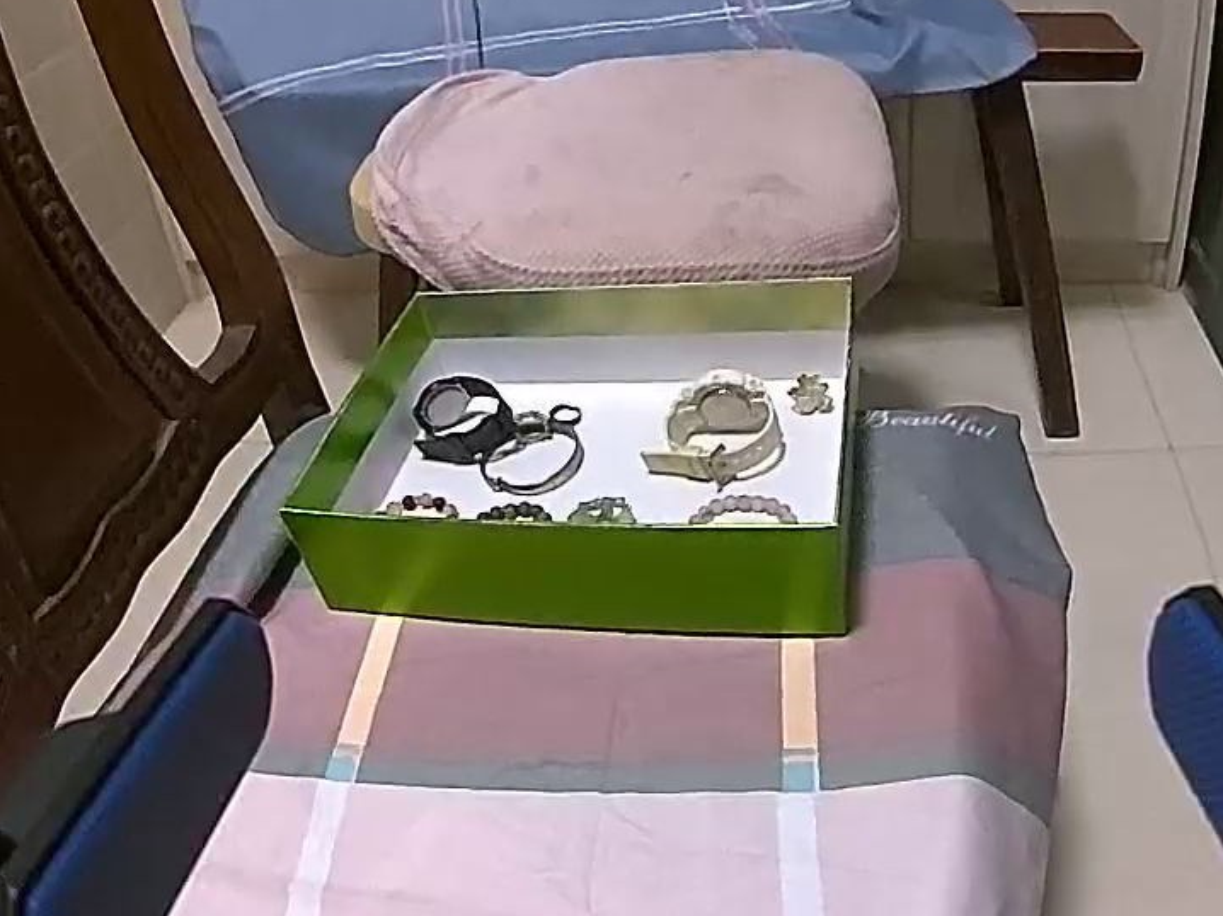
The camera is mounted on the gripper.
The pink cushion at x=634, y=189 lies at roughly 72.1 cm from the camera.
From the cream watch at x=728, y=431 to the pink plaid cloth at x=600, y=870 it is 27.2 cm.
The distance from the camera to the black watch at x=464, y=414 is 63.4 cm.
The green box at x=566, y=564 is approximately 29.4 cm in width.
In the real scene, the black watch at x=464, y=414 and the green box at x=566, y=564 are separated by 19.9 cm, point to point.
